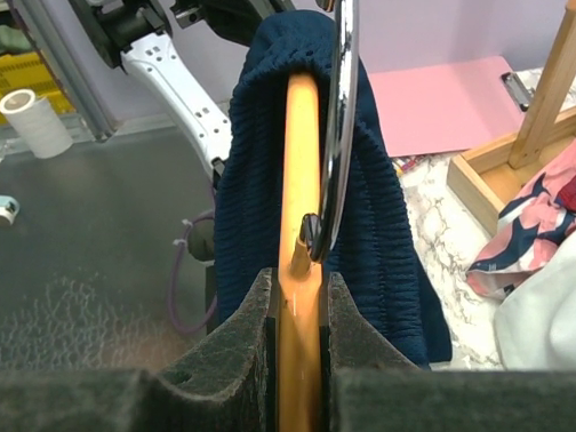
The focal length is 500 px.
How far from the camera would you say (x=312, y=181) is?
0.481ft

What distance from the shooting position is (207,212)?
0.742m

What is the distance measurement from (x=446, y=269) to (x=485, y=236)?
7.7 cm

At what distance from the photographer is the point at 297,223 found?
138 mm

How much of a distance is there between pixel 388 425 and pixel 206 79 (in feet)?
2.888

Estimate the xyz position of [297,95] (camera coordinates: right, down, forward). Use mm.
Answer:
(4, -42, 172)

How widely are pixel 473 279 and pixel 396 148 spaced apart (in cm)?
24.7

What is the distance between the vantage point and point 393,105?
81.9 centimetres

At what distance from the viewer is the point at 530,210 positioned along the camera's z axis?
0.558 metres

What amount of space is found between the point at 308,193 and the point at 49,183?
78.6cm

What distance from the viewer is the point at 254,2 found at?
304 millimetres

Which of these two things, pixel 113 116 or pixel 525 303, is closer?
pixel 525 303

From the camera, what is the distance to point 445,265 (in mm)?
633

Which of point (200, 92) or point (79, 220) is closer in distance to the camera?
point (200, 92)

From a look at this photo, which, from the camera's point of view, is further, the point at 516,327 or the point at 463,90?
the point at 463,90

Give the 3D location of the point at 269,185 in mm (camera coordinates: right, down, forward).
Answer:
(-7, -11, 189)

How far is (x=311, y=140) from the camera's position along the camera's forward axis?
0.516 ft
